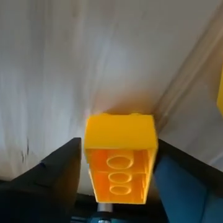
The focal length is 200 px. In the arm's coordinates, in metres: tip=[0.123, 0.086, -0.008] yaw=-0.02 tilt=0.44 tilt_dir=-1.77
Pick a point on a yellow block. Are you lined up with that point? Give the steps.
Yellow block: at (119, 134)
Going straight down, the gripper lands at: (119, 148)
Offset right in the image ≈ -0.001 m
Offset up in the image ≈ 0.019 m
Image right, in the arm's axes = (cos(yaw), sin(yaw)) = (cos(-0.02), sin(-0.02)) = (1.000, -0.020)
Image up, in the arm's axes = (-sin(yaw), cos(yaw)) = (0.020, 1.000)
Move = offset right · image right + offset up · image up = -0.001 · (1.000, -0.020) + 0.019 · (0.020, 1.000) = (-0.001, 0.019) m
Goal = tip + move = (0.123, 0.086) + (-0.001, 0.019) = (0.122, 0.105) m
Length of the move = √((-0.001)² + 0.019²) = 0.019 m
Lined up (within 0.02 m)? 0.019 < 0.02, so yes
